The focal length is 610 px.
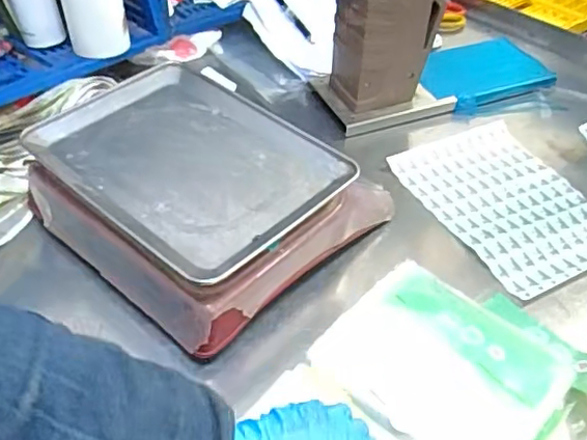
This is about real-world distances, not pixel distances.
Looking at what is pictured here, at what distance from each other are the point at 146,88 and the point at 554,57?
730mm

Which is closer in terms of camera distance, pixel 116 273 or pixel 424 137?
pixel 116 273

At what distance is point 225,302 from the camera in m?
0.579

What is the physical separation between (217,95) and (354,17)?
257mm

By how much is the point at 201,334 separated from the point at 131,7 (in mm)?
623

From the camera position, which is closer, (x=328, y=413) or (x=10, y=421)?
(x=10, y=421)

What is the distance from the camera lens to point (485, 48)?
3.417 feet

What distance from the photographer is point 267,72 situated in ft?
3.260

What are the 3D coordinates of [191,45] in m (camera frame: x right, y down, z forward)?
(-0.170, -0.291, 1.012)

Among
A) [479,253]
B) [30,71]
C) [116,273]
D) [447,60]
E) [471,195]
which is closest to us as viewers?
[116,273]

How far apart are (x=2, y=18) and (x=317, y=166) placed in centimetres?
62.0

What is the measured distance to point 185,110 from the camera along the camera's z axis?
2.473ft

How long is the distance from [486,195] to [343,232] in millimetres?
238

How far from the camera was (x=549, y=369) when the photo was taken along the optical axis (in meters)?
0.617

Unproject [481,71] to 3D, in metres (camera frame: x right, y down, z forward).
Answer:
(0.310, -0.245, 1.002)

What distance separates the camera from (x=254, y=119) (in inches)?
29.11

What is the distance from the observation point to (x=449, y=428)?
564 millimetres

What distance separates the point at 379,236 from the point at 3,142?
1.601ft

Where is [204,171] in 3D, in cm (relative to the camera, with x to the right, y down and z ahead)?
(-9.9, -5.4, 67.8)

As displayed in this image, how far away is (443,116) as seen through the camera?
939 millimetres

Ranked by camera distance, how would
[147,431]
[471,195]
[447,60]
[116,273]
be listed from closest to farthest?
[147,431] < [116,273] < [471,195] < [447,60]

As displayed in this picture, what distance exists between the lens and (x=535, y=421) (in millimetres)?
575

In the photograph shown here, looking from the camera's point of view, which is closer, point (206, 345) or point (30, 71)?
point (206, 345)
